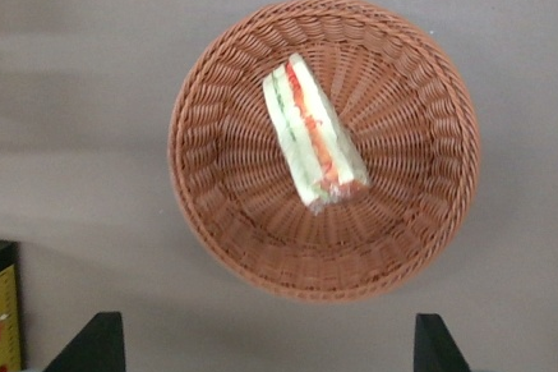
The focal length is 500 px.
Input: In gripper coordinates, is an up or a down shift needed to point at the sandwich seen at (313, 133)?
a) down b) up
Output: b)
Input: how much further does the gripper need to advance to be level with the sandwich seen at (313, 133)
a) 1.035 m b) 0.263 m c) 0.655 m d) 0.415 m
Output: b)
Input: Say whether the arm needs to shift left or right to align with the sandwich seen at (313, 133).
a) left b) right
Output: b)
